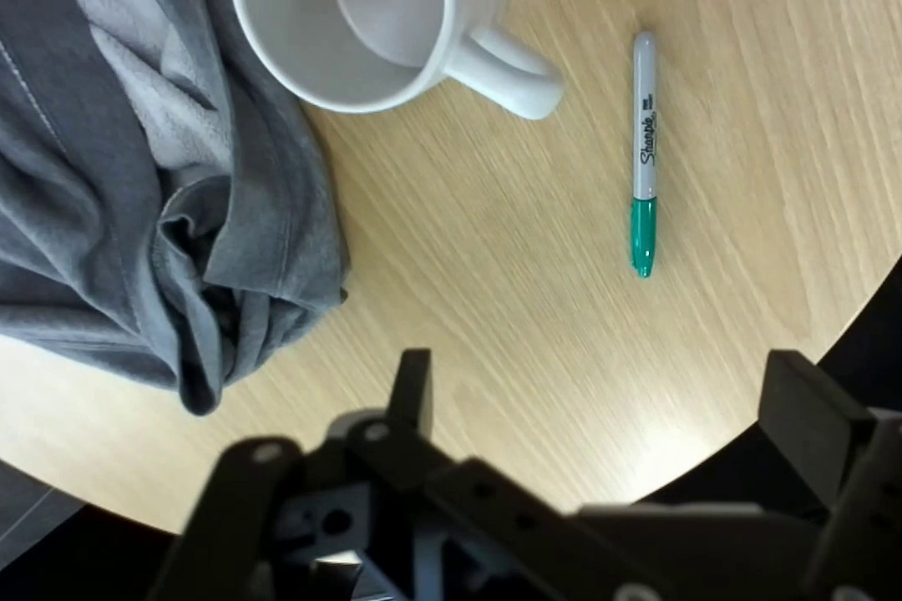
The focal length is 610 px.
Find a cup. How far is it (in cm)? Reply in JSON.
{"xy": [358, 63], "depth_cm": 30.0}
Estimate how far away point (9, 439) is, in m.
0.56
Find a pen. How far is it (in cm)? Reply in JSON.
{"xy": [644, 154], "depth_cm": 32.7}
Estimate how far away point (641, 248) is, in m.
0.35
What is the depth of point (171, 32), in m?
0.32
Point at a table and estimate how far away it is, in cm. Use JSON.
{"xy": [508, 242], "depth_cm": 37.6}
